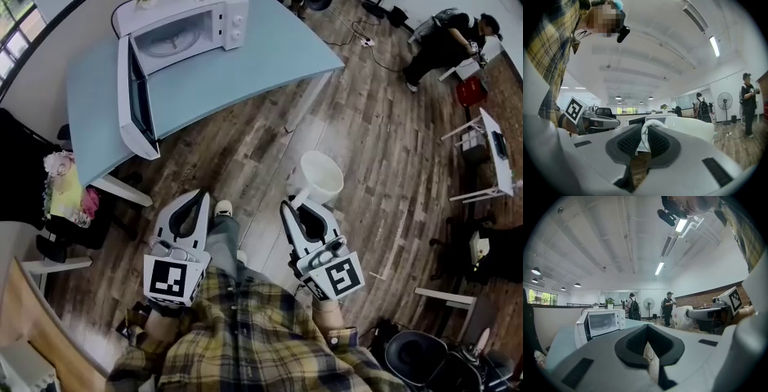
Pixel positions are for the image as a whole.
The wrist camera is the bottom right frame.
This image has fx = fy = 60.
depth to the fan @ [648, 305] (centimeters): 399.9
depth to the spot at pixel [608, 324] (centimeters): 57.4
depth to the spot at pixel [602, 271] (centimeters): 363.8
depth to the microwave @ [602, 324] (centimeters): 51.7
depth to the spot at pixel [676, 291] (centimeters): 395.6
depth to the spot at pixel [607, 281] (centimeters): 392.2
